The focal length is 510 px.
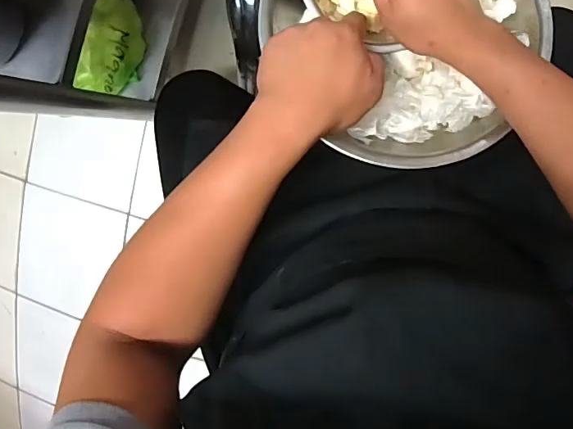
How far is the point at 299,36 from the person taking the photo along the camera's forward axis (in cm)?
42.0

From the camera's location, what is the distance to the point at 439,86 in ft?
1.67

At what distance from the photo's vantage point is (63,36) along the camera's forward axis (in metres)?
0.57

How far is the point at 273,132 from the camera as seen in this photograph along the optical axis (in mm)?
398

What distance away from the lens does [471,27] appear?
15.94 inches

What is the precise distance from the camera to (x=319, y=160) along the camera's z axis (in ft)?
1.80

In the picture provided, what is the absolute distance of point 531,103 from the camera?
38.5 centimetres

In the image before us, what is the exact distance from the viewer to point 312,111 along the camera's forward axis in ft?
1.33

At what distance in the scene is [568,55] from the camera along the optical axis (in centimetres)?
56.4
